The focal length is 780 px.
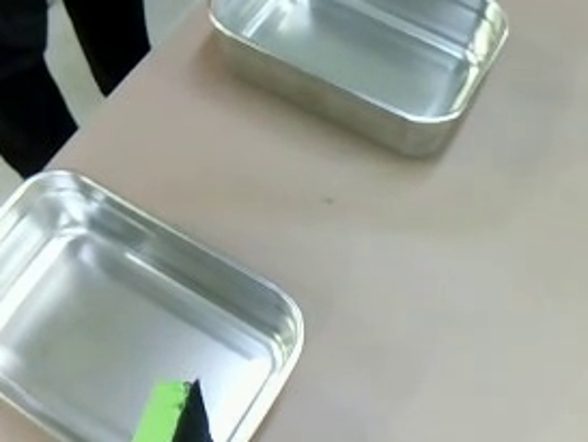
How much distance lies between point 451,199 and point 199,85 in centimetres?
18.9

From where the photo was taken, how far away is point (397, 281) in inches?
18.52

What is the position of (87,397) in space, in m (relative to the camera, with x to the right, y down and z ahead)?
(-0.118, 0.100, 0.426)

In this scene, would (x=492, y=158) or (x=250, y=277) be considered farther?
(x=492, y=158)

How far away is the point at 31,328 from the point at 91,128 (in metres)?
0.142

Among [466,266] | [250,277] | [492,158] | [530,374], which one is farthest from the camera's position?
[492,158]

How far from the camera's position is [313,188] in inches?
19.61

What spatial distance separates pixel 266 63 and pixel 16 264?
0.658 feet

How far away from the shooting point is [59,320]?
44.7cm

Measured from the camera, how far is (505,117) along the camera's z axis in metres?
0.534

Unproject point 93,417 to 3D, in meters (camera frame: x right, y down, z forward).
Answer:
(-0.113, 0.110, 0.421)

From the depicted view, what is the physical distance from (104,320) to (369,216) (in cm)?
17.5

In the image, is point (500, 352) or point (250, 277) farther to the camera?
point (500, 352)

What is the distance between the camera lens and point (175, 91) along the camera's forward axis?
1.734 feet

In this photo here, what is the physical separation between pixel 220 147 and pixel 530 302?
222 mm

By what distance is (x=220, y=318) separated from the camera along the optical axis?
0.447m

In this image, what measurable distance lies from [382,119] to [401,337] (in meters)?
0.134

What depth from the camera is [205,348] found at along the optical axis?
0.444m

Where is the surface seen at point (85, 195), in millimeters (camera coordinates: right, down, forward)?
(-120, -14, 439)

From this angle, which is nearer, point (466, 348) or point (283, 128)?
point (466, 348)

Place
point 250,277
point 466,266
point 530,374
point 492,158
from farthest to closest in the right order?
point 492,158, point 466,266, point 530,374, point 250,277

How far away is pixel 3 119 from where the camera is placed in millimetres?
1234

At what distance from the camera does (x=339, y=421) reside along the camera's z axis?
16.87 inches
